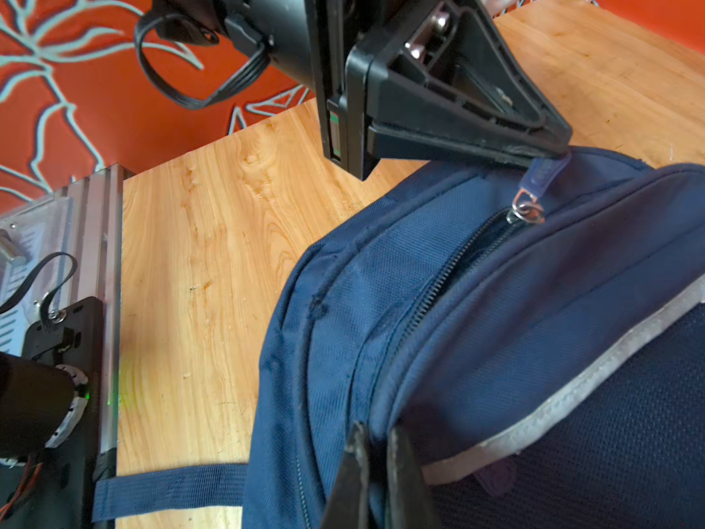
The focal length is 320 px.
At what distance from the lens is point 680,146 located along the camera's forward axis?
292 millimetres

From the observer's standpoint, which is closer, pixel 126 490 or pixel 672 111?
pixel 126 490

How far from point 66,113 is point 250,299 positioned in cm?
34.2

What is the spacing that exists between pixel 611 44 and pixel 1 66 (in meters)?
0.720

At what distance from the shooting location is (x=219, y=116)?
19.07 inches

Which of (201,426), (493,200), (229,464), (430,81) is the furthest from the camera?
(201,426)

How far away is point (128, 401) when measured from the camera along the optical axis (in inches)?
11.58

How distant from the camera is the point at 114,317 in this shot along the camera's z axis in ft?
1.131

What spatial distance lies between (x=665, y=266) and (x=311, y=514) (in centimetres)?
18.5

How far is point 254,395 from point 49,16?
1.396 feet

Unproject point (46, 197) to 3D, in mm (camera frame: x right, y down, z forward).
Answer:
(-414, -86, 473)

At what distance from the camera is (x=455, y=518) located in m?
0.115

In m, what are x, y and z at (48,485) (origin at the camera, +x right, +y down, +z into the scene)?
(-0.226, 0.154, 0.266)

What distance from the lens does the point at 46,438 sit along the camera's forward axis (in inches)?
10.70

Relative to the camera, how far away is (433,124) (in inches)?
4.78

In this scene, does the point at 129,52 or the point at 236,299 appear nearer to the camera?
the point at 236,299

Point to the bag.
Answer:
[626,323]

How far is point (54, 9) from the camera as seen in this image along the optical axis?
1.159ft
